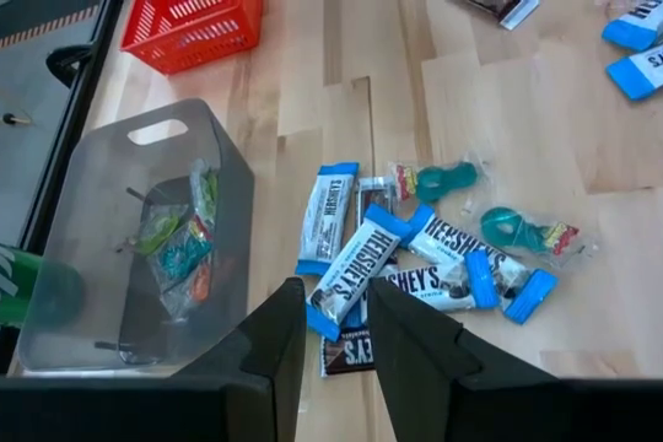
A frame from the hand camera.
Must the jaws be moved left so they line up with the blue-and-white bars located at (361,251)?
A. Yes
B. No
B
i need the depth for the blue-and-white bars located at (361,251)
A. 13 cm
B. 27 cm
C. 6 cm
D. 55 cm
B
